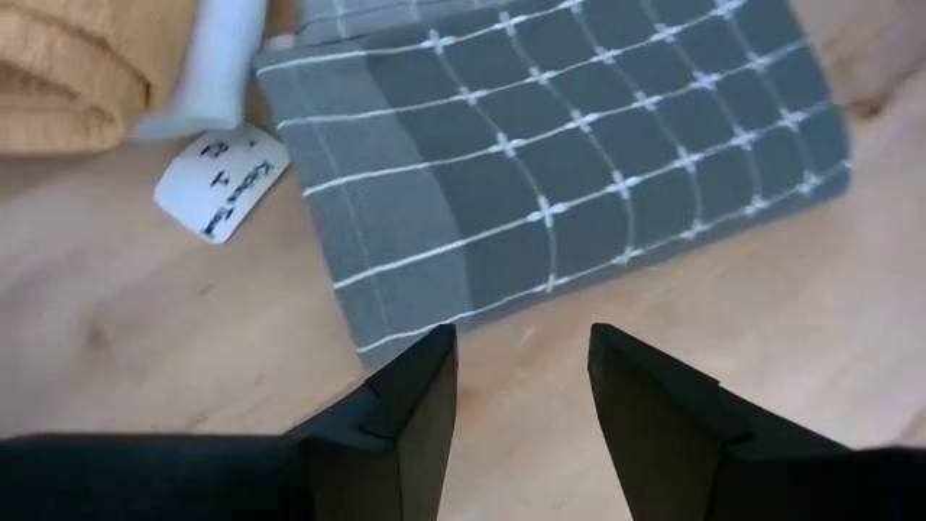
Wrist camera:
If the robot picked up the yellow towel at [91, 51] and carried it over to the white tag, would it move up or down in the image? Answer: down
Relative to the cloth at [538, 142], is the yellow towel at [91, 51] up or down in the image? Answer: up
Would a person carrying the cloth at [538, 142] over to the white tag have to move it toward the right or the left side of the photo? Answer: left
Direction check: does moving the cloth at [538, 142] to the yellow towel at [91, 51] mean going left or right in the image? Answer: left
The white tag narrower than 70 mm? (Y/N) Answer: Y
